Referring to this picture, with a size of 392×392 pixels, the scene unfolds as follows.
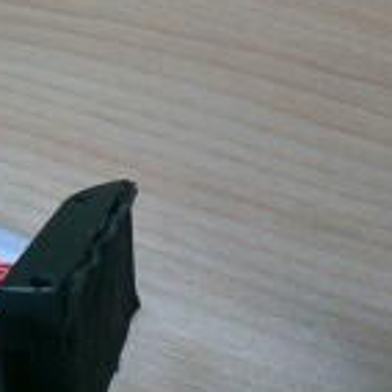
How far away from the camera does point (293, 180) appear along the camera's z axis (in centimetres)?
15.3

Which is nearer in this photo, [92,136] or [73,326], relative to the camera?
[73,326]

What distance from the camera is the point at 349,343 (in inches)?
5.16

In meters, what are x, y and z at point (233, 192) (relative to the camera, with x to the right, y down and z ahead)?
(0.010, -0.001, 0.154)

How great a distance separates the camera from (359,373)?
12.8 cm

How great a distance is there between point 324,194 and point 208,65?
0.054 metres

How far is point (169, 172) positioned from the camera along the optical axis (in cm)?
15.8

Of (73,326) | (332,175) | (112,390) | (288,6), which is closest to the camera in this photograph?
(73,326)

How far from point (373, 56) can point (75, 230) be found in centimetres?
12.0

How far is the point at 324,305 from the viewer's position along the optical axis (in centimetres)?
13.6

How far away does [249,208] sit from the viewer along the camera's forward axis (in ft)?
0.494

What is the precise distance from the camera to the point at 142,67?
17.8 cm

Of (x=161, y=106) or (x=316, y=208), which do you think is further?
(x=161, y=106)

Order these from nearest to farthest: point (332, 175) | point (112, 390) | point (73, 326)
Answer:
1. point (73, 326)
2. point (112, 390)
3. point (332, 175)

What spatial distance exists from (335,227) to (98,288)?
8.0cm

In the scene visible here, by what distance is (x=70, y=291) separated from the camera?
72 mm

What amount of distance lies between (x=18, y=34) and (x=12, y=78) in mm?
18

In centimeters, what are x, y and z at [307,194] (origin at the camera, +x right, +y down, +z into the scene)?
(2.9, 0.0, 15.1)

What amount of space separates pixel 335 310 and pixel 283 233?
2.3 centimetres

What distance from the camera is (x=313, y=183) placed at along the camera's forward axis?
152 mm

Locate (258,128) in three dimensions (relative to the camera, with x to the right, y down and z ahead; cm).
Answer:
(1.7, -1.8, 16.3)

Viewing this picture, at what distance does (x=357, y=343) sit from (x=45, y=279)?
8.3 centimetres

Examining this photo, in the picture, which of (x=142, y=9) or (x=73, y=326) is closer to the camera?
(x=73, y=326)
